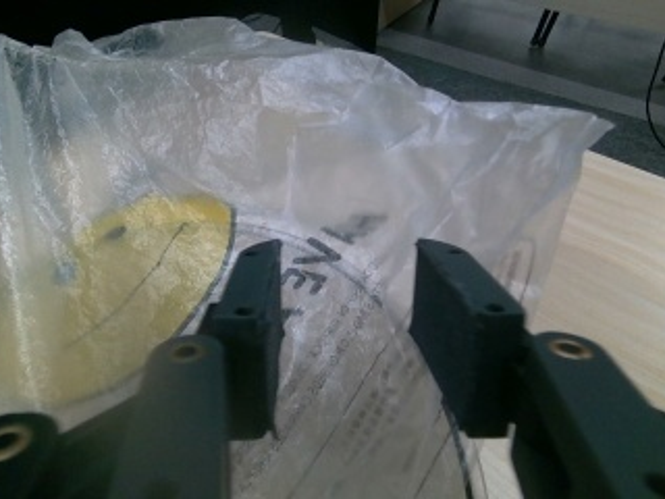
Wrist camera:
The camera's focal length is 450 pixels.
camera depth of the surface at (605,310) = 0.29 metres.
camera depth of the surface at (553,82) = 1.50 metres.
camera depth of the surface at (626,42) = 1.59 metres.
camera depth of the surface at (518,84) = 1.50 metres.
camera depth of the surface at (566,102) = 1.42 metres.
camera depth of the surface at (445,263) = 0.08 metres.
